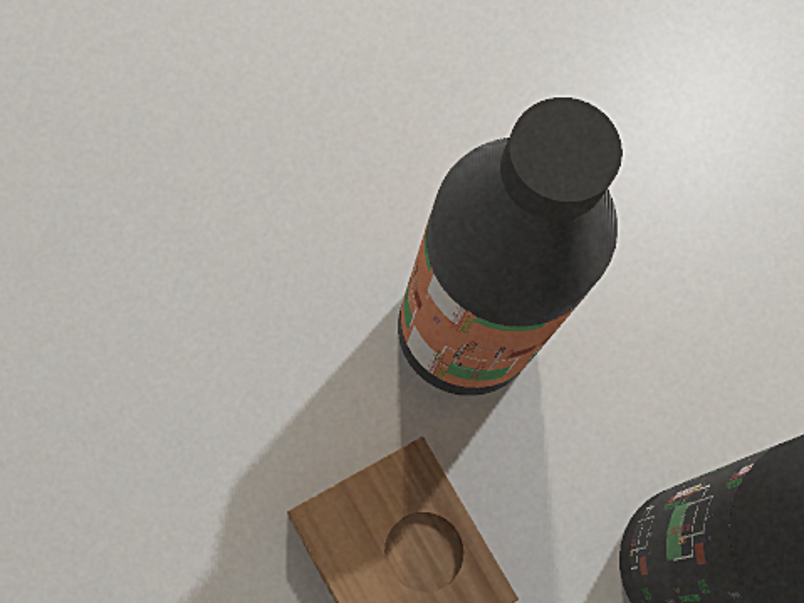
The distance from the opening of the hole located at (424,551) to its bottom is 5 millimeters.
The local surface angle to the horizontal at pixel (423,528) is 0°.
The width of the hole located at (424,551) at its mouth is 30 millimeters.
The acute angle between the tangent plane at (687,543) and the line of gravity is 0°.
